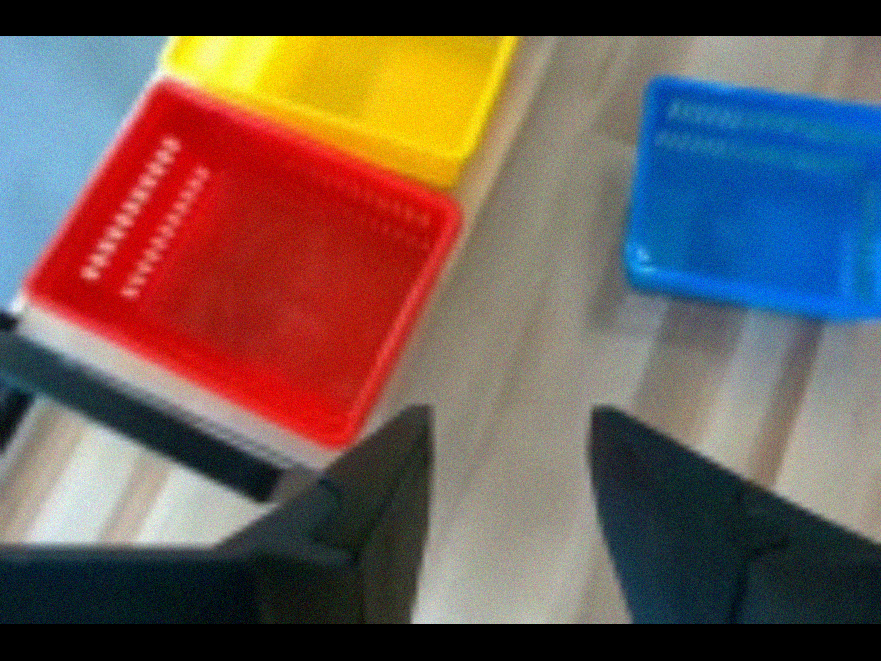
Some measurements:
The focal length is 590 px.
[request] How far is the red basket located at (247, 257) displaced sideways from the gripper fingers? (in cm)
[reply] Left 12.8 cm
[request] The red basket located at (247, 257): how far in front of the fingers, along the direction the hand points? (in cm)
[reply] Approx. 21.0 cm
